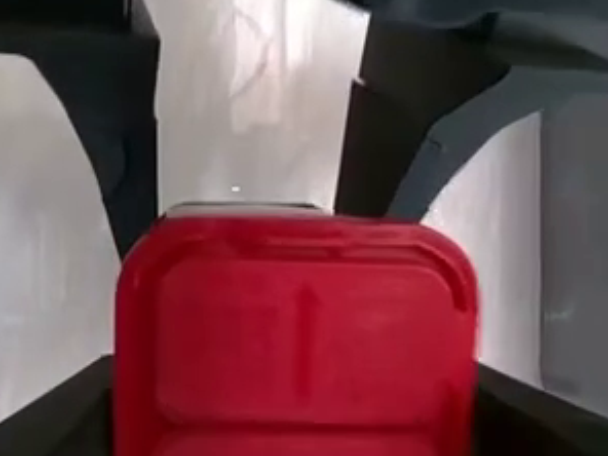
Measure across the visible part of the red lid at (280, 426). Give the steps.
Actual size ≈ 4.3 cm
Endpoints: (116, 426), (467, 426)
Size in the image = 467 - 116 = 351 px
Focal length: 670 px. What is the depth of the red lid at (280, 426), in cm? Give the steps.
Depth = focal length · actual size / size in the image = 670 · 4.3 / 351 = 8.2 cm
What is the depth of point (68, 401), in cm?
8.6
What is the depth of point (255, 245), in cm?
7.8
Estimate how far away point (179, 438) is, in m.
0.079
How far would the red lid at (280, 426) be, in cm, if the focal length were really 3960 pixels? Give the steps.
Depth = focal length · actual size / size in the image = 3960 · 4.3 / 351 = 48.5 cm
